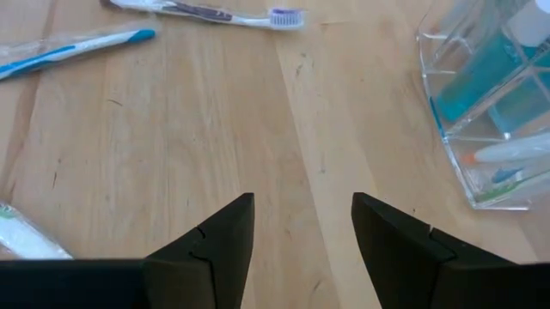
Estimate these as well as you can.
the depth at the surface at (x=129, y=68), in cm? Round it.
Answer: 22
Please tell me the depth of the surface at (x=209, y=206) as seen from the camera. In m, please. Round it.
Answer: 0.18
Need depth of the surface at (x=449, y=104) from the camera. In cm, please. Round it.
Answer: 21
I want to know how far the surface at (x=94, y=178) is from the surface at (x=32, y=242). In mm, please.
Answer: 45
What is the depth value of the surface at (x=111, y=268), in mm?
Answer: 35
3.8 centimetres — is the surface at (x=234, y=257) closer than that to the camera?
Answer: nope
